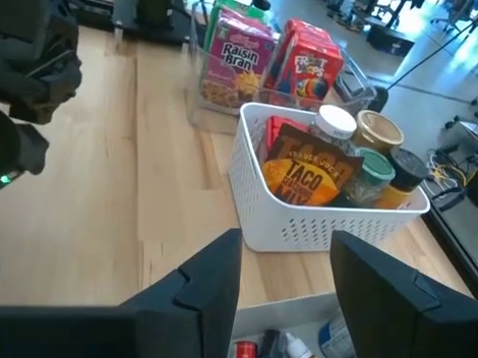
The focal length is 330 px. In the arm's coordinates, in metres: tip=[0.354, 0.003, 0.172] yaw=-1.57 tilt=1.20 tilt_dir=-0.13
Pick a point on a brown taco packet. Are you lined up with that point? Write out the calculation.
Brown taco packet: at (308, 168)
Going straight down, the gripper lands: below the image
Offset right in the image ≈ 0.066 m
Offset up in the image ≈ 0.167 m
Image right, in the arm's axes = (cos(yaw), sin(yaw)) = (cos(-1.57), sin(-1.57)) = (0.001, -1.000)
Image up, in the arm's axes = (-sin(yaw), cos(yaw)) = (1.000, 0.001)
Move = offset right × image right + offset up × image up = 0.066 × (0.001, -1.000) + 0.167 × (1.000, 0.001) = (0.167, -0.066) m
New position = tip + move = (0.354, 0.003) + (0.167, -0.066) = (0.521, -0.063) m
Distance to move = √(0.167² + (-0.066)²) = 0.180 m
Lined up (within 0.02 m)? 0.180 ≥ 0.02, so no
